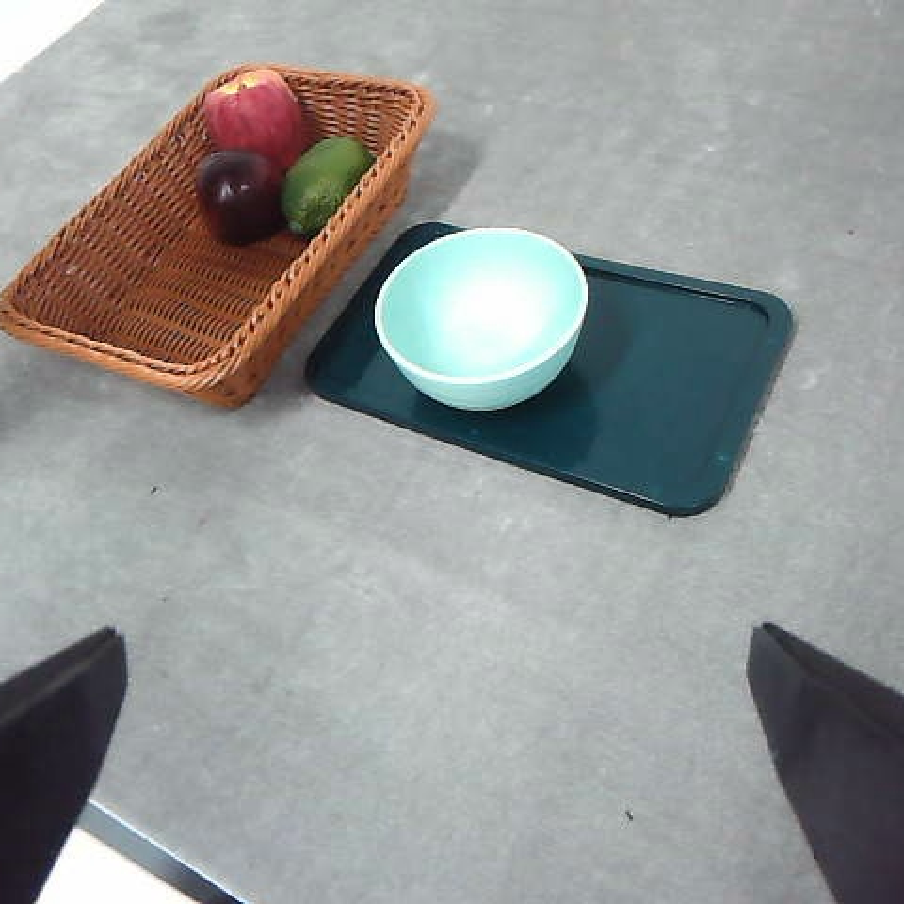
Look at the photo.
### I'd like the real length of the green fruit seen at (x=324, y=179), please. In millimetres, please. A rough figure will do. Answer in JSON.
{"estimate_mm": 75}

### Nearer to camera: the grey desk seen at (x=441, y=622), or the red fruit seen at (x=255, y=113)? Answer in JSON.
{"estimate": "grey desk"}

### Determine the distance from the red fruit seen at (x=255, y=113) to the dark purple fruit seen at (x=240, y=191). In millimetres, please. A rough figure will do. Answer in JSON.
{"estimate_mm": 69}

